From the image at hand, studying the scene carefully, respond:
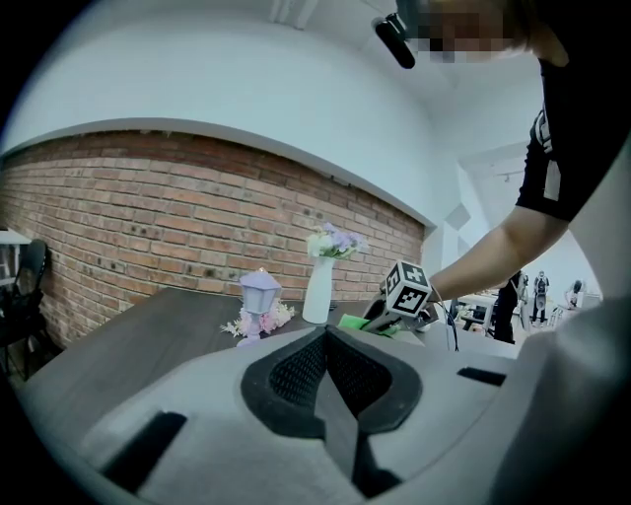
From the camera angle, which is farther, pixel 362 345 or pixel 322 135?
pixel 322 135

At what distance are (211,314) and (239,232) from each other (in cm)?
34.8

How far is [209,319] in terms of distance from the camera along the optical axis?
1.156 feet

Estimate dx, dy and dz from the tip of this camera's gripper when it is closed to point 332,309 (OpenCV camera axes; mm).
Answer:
(52, 207, 549)

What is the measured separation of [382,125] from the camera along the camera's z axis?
78.3cm

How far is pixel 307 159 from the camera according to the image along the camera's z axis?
2.039 ft

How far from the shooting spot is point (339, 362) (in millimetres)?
80

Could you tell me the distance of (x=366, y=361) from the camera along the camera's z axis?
61mm

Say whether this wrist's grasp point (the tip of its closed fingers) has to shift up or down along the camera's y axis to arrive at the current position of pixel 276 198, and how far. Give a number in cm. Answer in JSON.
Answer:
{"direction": "up", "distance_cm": 30.5}

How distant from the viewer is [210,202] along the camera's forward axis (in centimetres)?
53.2

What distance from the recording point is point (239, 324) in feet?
1.079

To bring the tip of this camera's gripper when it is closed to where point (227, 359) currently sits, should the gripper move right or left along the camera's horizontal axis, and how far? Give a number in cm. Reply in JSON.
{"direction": "left", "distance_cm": 5.5}

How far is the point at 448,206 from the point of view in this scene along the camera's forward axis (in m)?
1.015

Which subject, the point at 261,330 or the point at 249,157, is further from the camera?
the point at 249,157

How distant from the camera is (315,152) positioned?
0.585 m

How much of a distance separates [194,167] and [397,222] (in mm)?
1269

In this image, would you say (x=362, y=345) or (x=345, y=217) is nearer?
(x=362, y=345)

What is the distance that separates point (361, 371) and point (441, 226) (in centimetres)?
147.1

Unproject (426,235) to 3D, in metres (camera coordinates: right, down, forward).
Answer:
(0.967, -0.159, 1.182)

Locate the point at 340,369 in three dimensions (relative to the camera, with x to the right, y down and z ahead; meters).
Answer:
(0.013, 0.073, 0.079)

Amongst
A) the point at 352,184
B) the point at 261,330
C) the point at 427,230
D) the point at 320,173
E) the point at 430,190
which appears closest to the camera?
the point at 261,330

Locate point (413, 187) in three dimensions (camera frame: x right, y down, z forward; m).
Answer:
(0.672, -0.466, 0.918)

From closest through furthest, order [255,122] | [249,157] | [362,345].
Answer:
[362,345]
[255,122]
[249,157]

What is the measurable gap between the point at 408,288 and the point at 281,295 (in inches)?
22.64

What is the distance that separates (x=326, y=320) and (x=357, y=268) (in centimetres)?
42.8

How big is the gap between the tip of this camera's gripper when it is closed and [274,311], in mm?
341

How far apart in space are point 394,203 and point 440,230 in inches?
23.06
